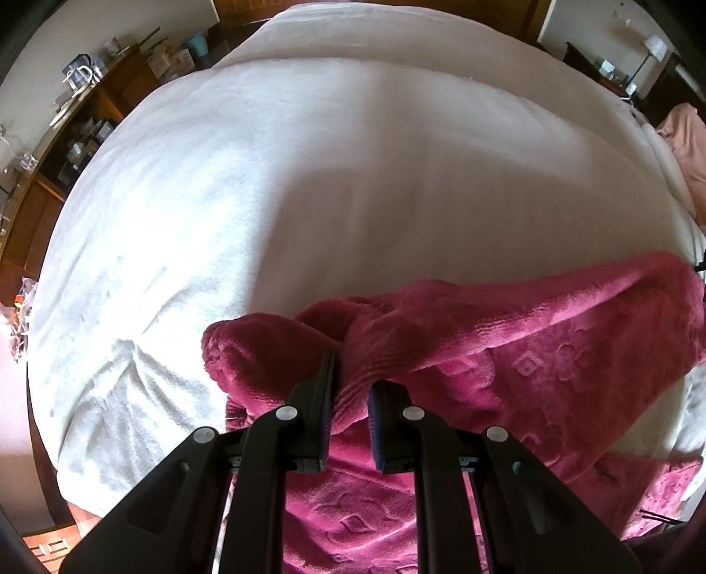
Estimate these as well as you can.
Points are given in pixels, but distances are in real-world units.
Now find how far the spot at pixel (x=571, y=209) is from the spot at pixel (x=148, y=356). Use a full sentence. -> The straight-line distance between the spot at pixel (x=148, y=356) and the spot at pixel (x=571, y=209) is 52.2 centimeters.
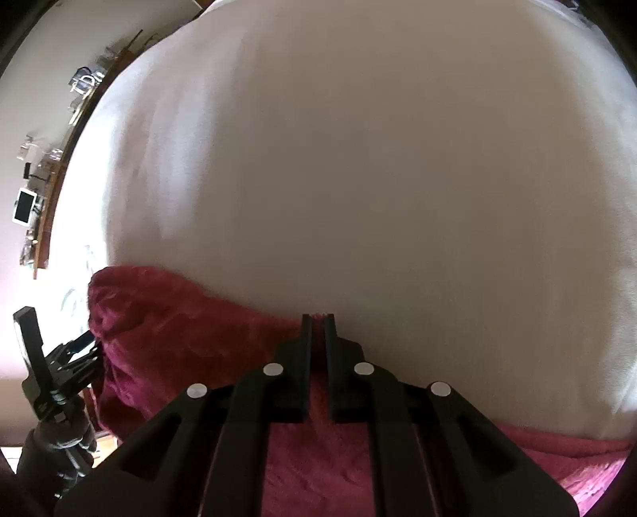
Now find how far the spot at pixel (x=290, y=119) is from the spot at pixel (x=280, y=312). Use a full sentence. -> The straight-line distance between the spot at pixel (x=280, y=312) and the spot at pixel (x=290, y=119) is 12.6 centimeters.
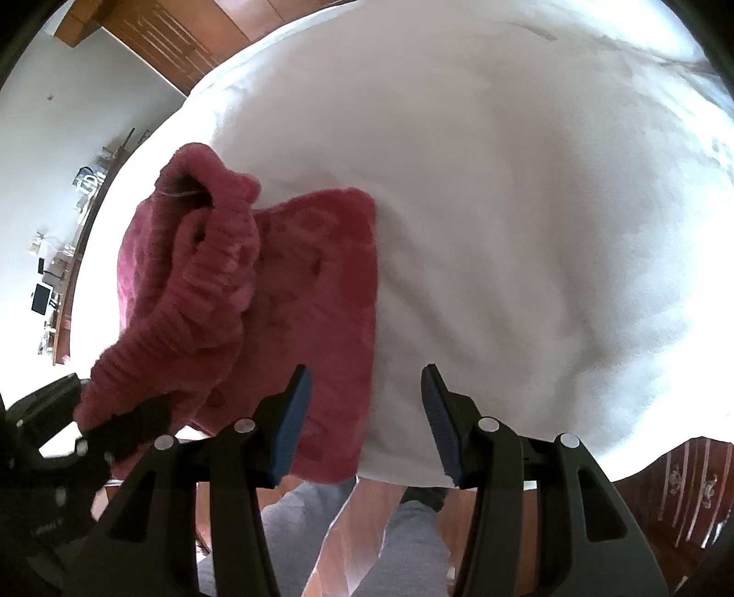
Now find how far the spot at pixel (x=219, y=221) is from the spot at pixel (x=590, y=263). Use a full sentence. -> The straight-line distance between the spot at pixel (x=590, y=263) and the spot at pixel (x=219, y=221) is 20.0 centimeters.
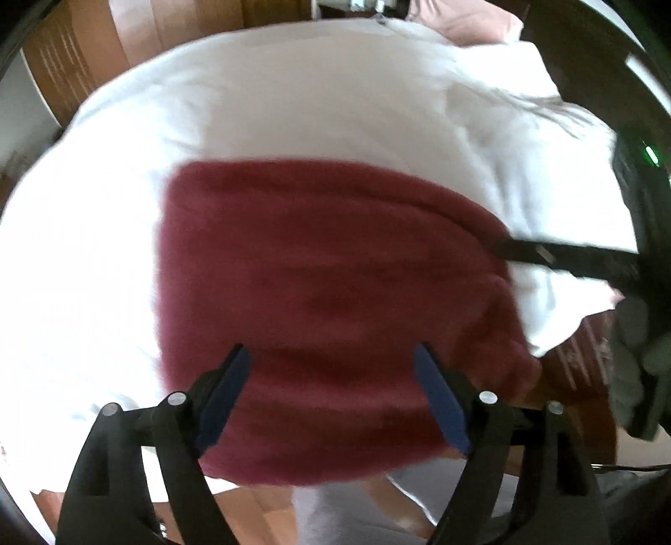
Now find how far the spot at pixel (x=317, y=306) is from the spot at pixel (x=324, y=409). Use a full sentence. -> The straight-line distance between the spot at pixel (x=324, y=409) and the spot at pixel (x=317, y=306) is 6.9 centimeters.
